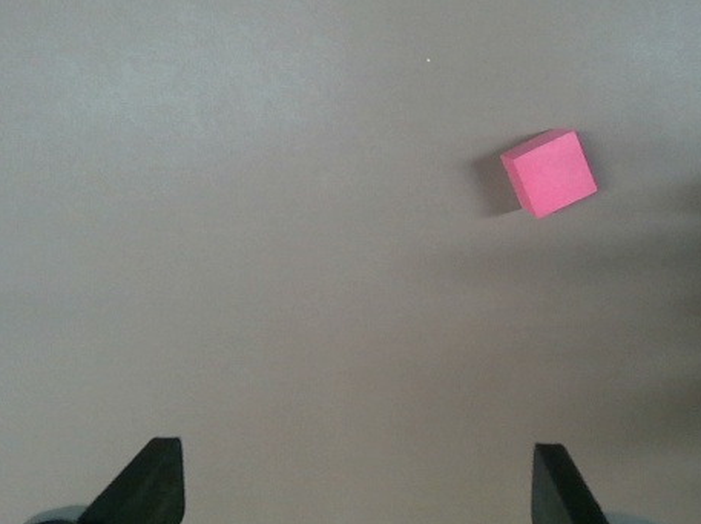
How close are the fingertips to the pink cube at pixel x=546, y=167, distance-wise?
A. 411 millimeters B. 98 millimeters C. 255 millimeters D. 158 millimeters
A
